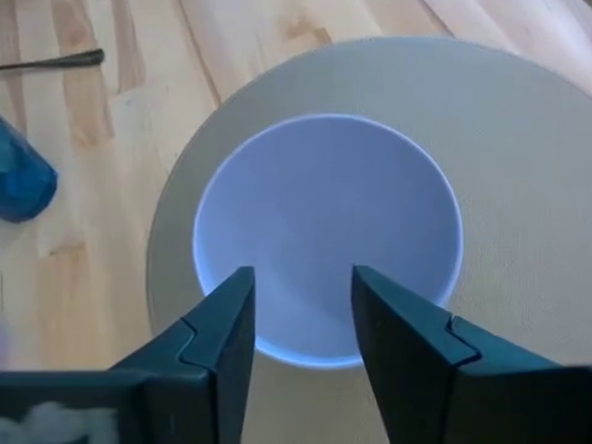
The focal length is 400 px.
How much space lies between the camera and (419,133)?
12.83 inches

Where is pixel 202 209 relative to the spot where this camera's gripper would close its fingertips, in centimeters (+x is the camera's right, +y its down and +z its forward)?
(-6.0, -2.6, 12.8)

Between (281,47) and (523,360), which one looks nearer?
(523,360)

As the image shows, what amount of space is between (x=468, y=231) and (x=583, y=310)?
3.29 inches

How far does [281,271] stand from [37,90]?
0.329 metres

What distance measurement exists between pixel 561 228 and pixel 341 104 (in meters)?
0.189

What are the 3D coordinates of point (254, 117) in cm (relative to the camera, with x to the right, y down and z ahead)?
(-3.6, -9.1, 35.1)

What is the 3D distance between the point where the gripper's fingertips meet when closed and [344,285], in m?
0.171

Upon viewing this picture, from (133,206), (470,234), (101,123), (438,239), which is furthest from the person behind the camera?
(101,123)

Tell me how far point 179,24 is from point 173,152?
0.510ft

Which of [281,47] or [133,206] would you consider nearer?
[133,206]

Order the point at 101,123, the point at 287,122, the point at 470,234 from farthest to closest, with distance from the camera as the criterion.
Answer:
1. the point at 101,123
2. the point at 470,234
3. the point at 287,122

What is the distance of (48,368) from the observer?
0.291 metres

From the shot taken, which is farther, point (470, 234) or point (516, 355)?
point (470, 234)

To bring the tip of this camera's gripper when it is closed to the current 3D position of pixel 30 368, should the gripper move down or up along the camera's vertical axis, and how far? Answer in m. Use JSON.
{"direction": "down", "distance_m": 0.093}

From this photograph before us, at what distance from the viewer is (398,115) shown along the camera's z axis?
0.335 meters

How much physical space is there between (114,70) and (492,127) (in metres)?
0.354

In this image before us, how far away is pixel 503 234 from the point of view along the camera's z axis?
0.947 ft

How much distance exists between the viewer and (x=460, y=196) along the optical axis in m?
0.302

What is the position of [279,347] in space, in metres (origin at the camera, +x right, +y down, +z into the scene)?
(-0.009, 0.068, 0.218)

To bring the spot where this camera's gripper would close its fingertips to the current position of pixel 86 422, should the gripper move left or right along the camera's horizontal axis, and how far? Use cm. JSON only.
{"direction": "left", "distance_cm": 2.3}

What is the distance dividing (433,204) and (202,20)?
312mm

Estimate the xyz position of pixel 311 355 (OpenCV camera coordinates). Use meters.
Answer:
(0.008, 0.072, 0.217)

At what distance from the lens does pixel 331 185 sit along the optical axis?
0.928ft

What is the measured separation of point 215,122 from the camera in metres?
0.355

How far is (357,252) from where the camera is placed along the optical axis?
0.931ft

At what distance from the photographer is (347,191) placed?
284 mm
